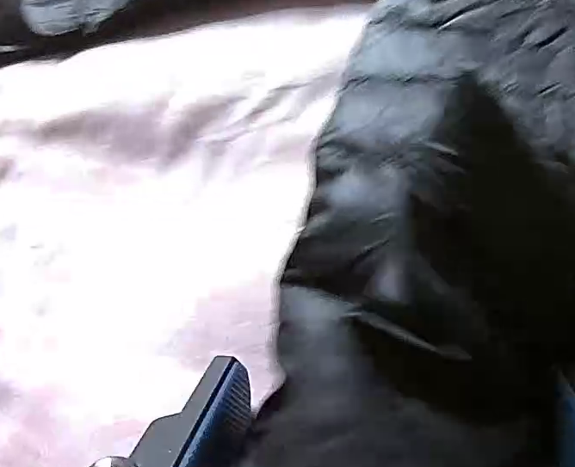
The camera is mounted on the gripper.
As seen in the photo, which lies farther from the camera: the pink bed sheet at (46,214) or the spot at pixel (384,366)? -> the pink bed sheet at (46,214)
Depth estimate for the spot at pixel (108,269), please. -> around 0.166m
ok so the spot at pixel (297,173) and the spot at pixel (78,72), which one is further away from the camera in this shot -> the spot at pixel (78,72)
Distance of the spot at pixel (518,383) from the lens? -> around 0.099m
